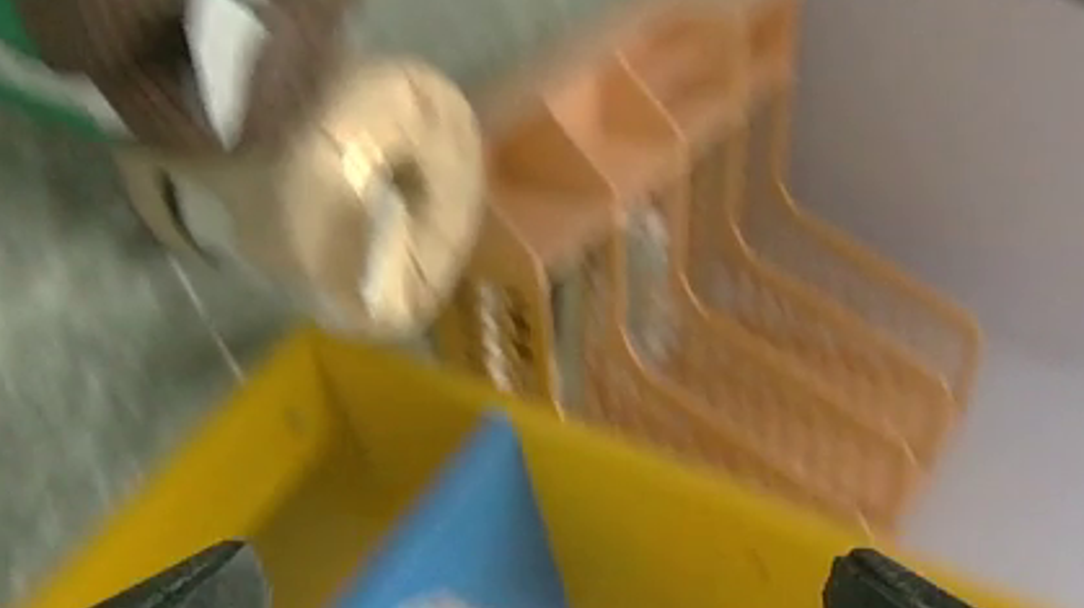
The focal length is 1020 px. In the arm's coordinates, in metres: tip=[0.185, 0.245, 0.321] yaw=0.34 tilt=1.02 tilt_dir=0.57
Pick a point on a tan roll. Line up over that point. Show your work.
Tan roll: at (360, 218)
Going straight down, the gripper lands: left of the picture
Error right in the picture ≈ 0.156 m
Error up in the picture ≈ -0.065 m
Picture right, in the arm's axes = (cos(yaw), sin(yaw)) = (cos(0.34), sin(0.34)) = (0.943, 0.333)
Picture up, in the arm's axes = (-sin(yaw), cos(yaw)) = (-0.333, 0.943)
Move = error right × picture right + error up × picture up = 0.156 × (0.943, 0.333) + (-0.065) × (-0.333, 0.943) = (0.169, -0.009) m
New position = tip + move = (0.185, 0.245) + (0.169, -0.009) = (0.354, 0.236) m
Distance to move = √(0.169² + (-0.009)²) = 0.169 m
Lined up before moving (within 0.02 m)? 0.169 ≥ 0.02, so no
